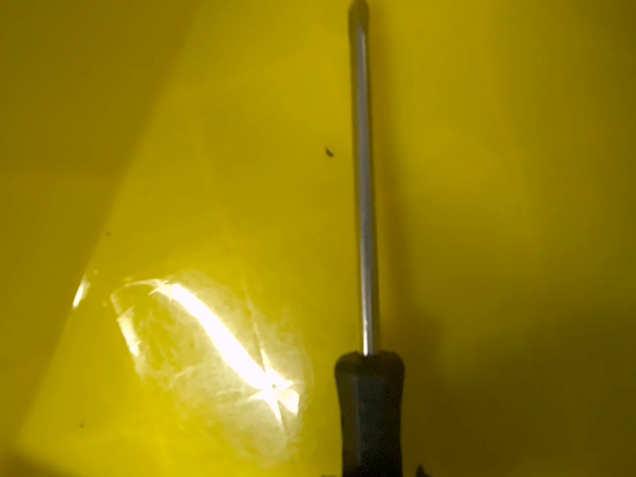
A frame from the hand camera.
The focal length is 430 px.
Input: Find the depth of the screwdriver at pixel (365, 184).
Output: 3.6 inches
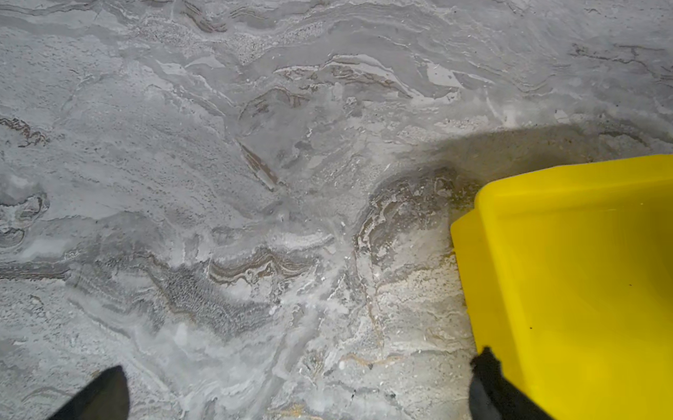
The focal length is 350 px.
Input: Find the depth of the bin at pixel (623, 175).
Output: 9.6 inches
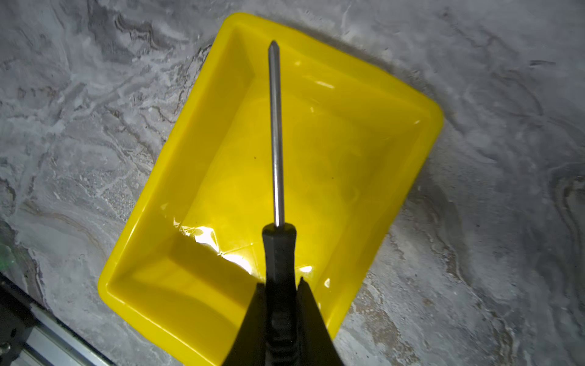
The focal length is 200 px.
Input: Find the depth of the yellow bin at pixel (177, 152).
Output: 6.6 inches
